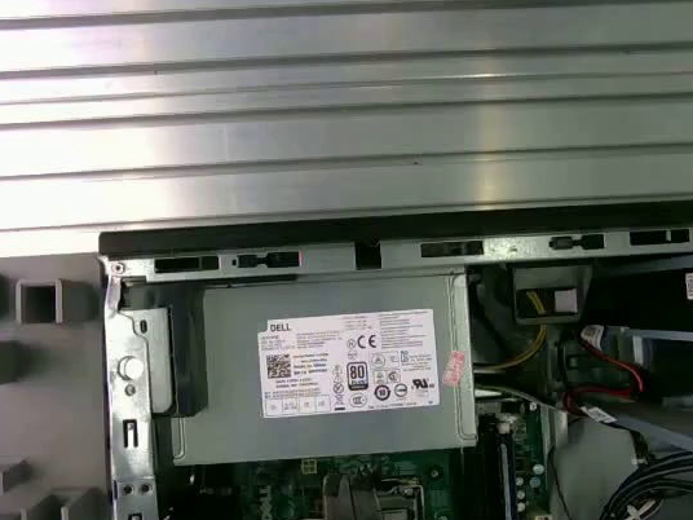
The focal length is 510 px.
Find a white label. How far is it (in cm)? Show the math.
Location: (369, 360)
Edges: (260, 370), (436, 356)
Apparent size = √((436 − 260)² + (370 − 356)²) = 177 px
Real size ≈ 7.7 cm
Depth = focal length × real size / apparent size = 510 × 7.7 / 177 = 22.2 cm
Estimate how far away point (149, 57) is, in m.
0.38
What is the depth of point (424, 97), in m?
0.39
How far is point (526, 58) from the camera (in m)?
0.39
